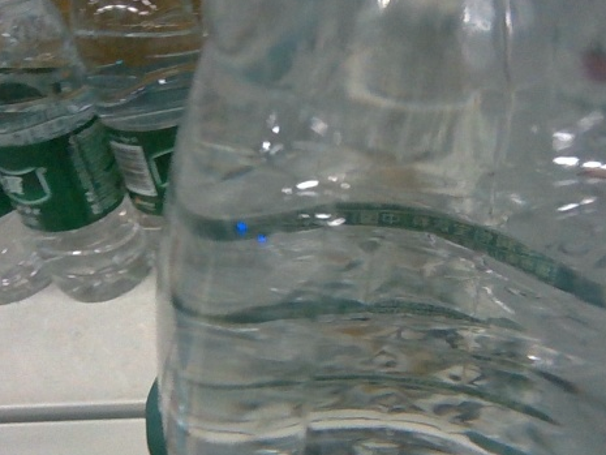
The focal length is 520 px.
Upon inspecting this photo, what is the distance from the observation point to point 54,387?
28.5cm

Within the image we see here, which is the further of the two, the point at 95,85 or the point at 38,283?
the point at 38,283

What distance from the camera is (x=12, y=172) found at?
274mm

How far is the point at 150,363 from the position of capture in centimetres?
28.7

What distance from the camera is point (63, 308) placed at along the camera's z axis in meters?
0.337

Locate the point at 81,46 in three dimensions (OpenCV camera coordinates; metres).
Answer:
(-0.105, -0.086, 0.255)

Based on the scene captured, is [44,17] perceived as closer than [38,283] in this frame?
Yes

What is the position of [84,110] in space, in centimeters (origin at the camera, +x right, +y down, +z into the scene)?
(-11.2, -6.0, 27.4)

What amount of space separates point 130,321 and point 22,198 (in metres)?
0.092

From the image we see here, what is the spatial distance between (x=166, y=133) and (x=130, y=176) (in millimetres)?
37

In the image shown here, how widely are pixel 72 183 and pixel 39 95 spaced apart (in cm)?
4.7

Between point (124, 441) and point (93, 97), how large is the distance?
7.00 inches

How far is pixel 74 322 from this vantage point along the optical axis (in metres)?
0.324

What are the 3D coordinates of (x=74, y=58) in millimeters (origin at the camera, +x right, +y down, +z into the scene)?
(-109, -81, 258)

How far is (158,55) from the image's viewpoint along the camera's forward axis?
0.820ft

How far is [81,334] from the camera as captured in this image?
316 millimetres

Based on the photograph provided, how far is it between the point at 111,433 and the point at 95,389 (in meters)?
0.025

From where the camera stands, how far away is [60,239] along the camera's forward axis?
0.987ft

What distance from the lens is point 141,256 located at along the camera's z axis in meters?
0.336

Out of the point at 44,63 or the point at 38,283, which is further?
the point at 38,283

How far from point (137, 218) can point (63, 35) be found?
10.7 cm
